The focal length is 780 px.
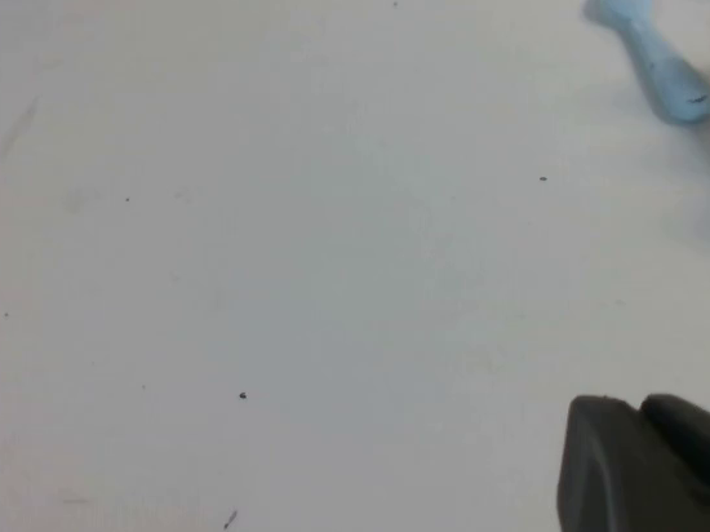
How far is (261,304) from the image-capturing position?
30.9 centimetres

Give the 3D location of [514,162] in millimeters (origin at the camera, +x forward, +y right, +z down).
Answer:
(355, 71, -46)

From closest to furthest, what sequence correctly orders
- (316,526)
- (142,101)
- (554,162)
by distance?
(316,526) → (554,162) → (142,101)

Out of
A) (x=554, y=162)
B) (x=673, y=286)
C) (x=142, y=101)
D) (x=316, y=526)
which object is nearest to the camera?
(x=316, y=526)

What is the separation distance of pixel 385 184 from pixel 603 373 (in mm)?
134

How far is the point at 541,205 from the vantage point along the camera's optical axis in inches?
13.05

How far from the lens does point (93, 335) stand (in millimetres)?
306

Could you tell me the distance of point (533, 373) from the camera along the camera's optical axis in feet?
0.88

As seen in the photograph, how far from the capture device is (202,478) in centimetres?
25.2

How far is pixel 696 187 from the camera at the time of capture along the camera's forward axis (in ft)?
1.09

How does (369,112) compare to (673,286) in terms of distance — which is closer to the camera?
(673,286)

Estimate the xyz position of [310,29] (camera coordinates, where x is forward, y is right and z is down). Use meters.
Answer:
(0.464, -0.026, -0.139)

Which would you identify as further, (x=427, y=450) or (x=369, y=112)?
(x=369, y=112)

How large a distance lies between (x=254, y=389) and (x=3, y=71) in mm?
309

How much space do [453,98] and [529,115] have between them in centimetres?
4.0

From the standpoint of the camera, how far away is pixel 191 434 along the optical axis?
0.868ft

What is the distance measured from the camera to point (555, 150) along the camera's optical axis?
0.36 m

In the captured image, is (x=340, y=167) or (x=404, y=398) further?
(x=340, y=167)

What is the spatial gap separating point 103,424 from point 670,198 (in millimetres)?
239

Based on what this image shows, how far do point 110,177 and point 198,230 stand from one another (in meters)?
0.07

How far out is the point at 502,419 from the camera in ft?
0.84

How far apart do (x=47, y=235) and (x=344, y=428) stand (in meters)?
0.18

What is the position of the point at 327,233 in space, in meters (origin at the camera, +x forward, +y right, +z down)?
(0.335, -0.012, -0.014)
